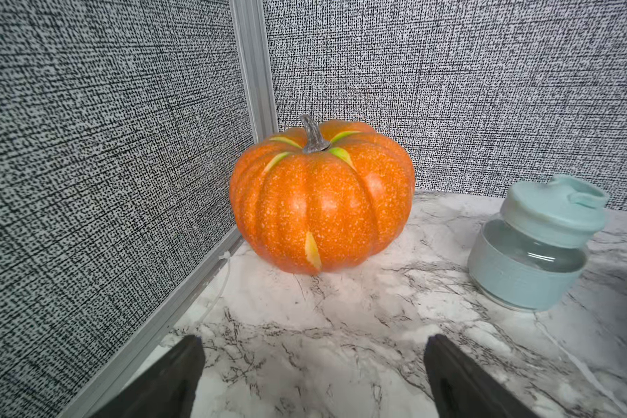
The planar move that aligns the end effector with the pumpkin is 0.5 inches to the right and 0.6 inches up.
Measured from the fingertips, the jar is 8.5 inches away.
